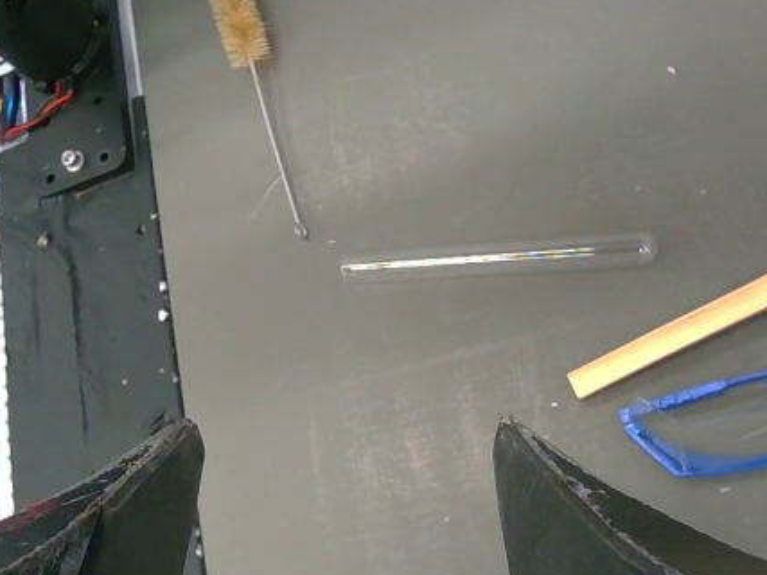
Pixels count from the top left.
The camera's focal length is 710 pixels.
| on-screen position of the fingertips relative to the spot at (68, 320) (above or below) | below |
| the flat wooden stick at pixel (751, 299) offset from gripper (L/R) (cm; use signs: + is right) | 16.5 |
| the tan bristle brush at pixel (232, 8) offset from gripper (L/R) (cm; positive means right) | -7.1 |
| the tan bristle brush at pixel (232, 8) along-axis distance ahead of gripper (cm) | 32.7 |
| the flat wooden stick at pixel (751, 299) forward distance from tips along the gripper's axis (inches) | 4.8 |
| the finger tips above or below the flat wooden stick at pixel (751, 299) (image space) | below |
